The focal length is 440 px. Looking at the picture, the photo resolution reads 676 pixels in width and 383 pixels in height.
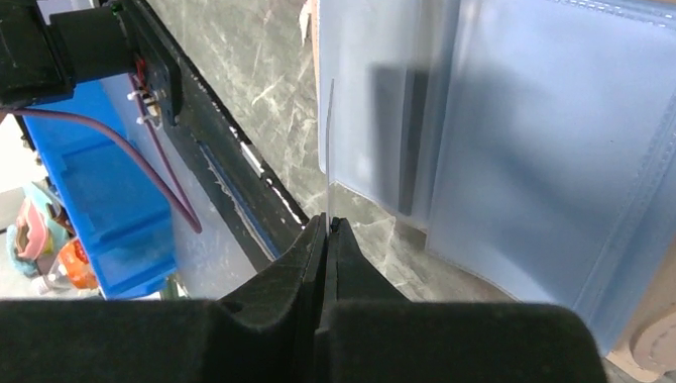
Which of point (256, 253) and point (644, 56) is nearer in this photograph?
point (644, 56)

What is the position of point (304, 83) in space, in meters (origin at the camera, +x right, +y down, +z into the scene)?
(-0.017, -0.054, 0.218)

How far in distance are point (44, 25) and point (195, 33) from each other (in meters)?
0.156

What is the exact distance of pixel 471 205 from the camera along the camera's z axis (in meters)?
0.149

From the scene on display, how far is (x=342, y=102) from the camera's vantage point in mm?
181

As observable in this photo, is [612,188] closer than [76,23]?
Yes

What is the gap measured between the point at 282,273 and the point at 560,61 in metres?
0.085

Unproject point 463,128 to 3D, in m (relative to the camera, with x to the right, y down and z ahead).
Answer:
(0.040, -0.020, 0.139)

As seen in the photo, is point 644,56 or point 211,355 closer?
point 211,355

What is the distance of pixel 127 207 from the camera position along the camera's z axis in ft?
1.885

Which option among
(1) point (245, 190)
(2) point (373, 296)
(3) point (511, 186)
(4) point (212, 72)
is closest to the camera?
(2) point (373, 296)

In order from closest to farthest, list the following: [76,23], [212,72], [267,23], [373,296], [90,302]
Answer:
[90,302], [373,296], [267,23], [212,72], [76,23]

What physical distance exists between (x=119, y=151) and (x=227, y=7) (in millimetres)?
441

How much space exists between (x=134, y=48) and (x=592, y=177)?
1.330ft

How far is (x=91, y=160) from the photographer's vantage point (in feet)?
1.963

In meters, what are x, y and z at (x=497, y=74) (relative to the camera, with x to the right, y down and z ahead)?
(0.046, -0.033, 0.122)

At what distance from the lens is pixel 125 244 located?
0.588m

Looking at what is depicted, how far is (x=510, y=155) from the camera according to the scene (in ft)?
0.424

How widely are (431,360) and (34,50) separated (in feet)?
1.397

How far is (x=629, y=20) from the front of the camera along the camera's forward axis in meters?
0.092

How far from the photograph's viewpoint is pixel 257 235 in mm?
344

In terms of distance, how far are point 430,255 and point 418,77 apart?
79 mm

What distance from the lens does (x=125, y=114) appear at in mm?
596
